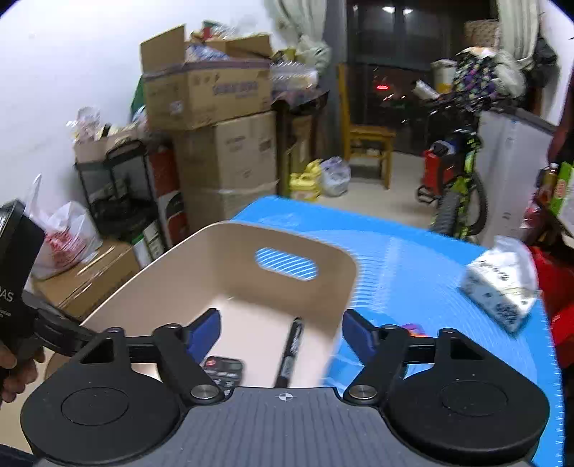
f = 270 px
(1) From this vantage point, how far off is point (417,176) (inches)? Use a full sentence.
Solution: Point (417,176) appears at a camera distance of 87 in.
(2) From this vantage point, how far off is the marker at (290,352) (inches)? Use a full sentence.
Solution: The marker at (290,352) appears at a camera distance of 11 in.
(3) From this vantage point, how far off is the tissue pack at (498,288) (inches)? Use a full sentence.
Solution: The tissue pack at (498,288) appears at a camera distance of 12 in.
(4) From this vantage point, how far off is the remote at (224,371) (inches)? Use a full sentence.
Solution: The remote at (224,371) appears at a camera distance of 11 in.
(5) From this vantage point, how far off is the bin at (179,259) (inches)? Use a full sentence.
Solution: The bin at (179,259) appears at a camera distance of 12 in.
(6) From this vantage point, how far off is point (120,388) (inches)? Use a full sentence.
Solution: Point (120,388) appears at a camera distance of 2 in.
